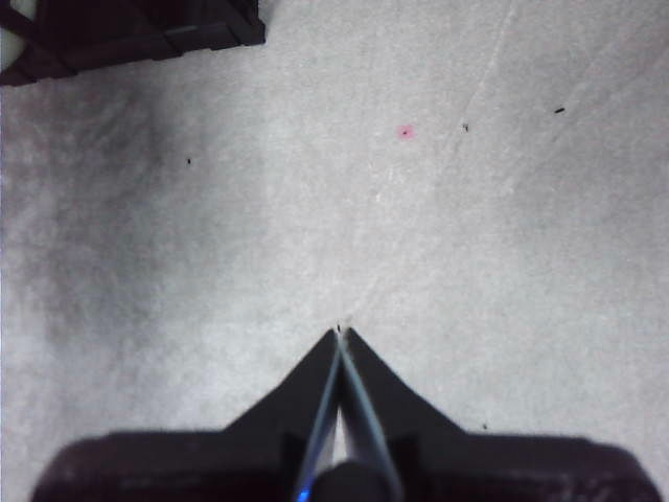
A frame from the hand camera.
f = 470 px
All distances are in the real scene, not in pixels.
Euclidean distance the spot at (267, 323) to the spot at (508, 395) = 15.9 centimetres.
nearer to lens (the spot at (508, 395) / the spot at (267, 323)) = The spot at (508, 395).
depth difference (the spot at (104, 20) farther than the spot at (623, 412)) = 9.9 centimetres.
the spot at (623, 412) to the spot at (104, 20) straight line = 43.3 centimetres.
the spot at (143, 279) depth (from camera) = 35.2 centimetres.
